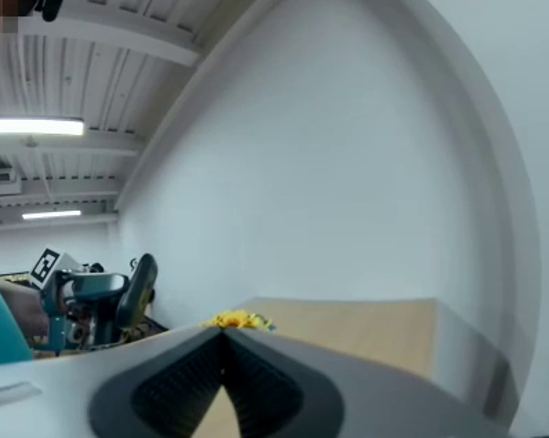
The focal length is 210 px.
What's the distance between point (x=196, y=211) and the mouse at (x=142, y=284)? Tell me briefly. Just about 1.68 m.
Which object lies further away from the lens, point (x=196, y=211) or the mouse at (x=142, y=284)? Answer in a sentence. It would be point (x=196, y=211).
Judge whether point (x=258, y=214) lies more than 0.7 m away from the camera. yes
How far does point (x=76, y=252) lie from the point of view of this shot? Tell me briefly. Looks like 3.47 m.
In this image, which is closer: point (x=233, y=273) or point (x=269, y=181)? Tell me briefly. Point (x=269, y=181), I think.
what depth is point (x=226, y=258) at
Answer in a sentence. It's about 1.56 m away.
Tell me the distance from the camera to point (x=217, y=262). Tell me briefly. Estimated at 1.64 m.
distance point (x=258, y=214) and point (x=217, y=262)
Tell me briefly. Roughly 0.62 m in a straight line.
